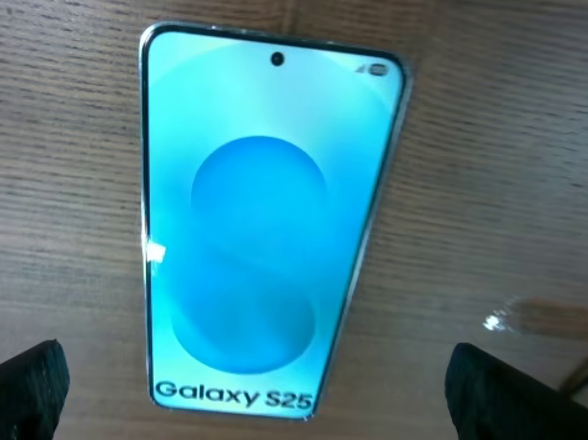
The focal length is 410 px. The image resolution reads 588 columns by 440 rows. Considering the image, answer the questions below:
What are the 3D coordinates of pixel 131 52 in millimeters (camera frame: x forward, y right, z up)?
(106, -44, 45)

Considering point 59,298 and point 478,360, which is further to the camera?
point 59,298

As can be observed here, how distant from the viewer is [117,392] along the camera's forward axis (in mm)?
167

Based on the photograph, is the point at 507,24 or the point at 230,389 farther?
the point at 230,389

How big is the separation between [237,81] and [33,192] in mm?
76

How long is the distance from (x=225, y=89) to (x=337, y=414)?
15.0cm

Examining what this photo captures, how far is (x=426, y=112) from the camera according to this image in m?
0.121

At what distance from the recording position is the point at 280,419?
0.182m

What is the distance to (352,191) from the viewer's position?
0.397 ft

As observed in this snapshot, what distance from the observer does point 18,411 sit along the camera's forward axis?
73mm

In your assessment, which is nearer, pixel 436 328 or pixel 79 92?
pixel 79 92

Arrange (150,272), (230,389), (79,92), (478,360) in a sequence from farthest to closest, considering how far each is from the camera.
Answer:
(230,389) → (150,272) → (79,92) → (478,360)

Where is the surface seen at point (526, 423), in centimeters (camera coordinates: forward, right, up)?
(7.2, 4.0, -3.5)

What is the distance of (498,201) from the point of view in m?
0.137

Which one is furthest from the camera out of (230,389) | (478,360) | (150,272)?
(230,389)

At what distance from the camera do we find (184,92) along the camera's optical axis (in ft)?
0.343

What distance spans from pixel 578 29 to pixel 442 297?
0.092m

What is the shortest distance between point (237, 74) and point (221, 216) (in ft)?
0.137

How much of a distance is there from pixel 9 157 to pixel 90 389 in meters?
0.104

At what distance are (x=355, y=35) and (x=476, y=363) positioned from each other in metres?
0.085

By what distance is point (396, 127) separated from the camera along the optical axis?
122 millimetres

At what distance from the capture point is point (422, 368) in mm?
173

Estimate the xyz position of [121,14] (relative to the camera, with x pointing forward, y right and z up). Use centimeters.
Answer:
(10.1, -4.5, 5.3)
